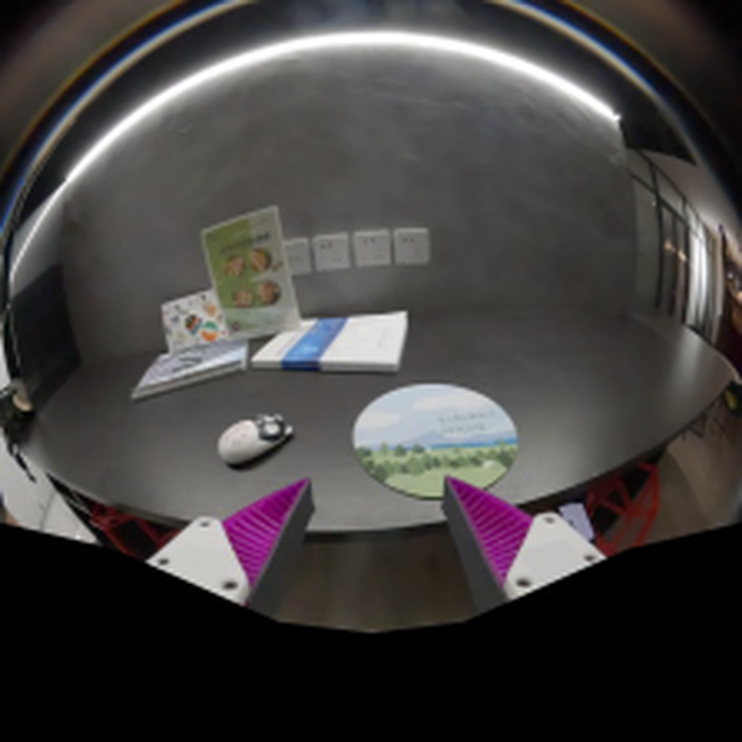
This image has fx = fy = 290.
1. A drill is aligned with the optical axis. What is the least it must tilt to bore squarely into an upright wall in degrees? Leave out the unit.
28
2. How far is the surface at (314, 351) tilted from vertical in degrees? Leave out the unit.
88
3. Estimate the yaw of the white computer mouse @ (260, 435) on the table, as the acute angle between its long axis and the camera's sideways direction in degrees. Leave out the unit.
43
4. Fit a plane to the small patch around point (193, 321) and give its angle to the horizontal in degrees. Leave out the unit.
73
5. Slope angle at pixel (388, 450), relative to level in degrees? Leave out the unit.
1
